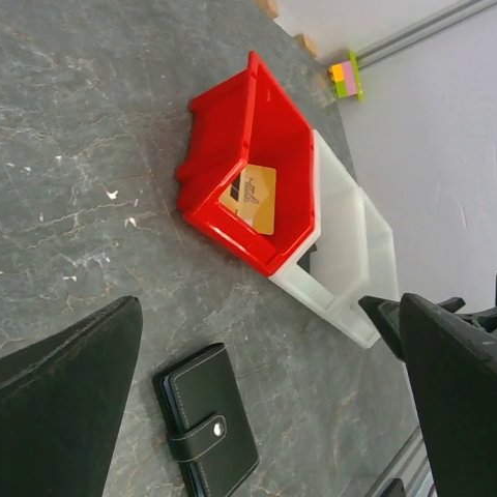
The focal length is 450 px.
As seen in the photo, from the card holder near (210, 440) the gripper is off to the right.
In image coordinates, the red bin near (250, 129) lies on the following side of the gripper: left.
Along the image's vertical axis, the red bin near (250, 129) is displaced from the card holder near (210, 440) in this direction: up.
